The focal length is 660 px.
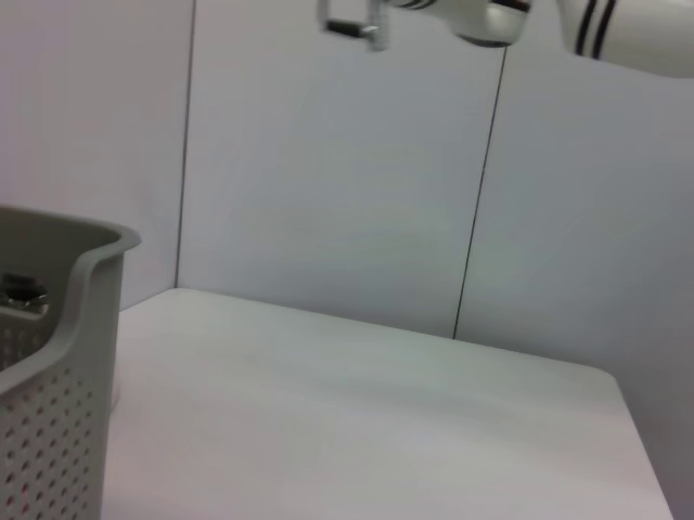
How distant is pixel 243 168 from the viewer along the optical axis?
85.7cm

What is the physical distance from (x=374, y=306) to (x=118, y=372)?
354 millimetres

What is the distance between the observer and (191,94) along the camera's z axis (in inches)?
33.30

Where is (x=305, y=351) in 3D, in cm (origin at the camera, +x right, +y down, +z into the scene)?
(-3.9, 9.7, 73.8)

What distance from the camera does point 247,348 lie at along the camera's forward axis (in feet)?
2.392

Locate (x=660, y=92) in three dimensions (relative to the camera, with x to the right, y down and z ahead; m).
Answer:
(0.355, -0.191, 0.738)

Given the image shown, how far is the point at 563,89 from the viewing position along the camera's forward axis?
29.84 inches

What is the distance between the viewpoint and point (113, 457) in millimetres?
492

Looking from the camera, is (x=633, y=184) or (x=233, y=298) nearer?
(x=633, y=184)

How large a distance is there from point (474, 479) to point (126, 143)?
19.92 inches

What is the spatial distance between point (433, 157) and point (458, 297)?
18.0 centimetres

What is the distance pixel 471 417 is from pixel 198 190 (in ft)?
1.533

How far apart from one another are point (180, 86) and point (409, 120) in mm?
286

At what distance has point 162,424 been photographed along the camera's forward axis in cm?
54.6

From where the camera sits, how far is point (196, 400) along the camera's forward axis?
59.4 cm

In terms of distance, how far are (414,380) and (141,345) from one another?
291 mm

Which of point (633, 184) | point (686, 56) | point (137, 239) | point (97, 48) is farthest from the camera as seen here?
point (633, 184)

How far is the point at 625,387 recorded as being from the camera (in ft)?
2.697

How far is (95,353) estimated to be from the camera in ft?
1.064

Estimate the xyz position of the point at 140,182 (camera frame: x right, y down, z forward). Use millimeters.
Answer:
(-234, -97, 780)

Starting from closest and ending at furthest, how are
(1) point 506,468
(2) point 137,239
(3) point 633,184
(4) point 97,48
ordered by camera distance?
(2) point 137,239 < (1) point 506,468 < (4) point 97,48 < (3) point 633,184

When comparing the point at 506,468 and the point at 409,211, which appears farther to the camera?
the point at 409,211

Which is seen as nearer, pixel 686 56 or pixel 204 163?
pixel 686 56
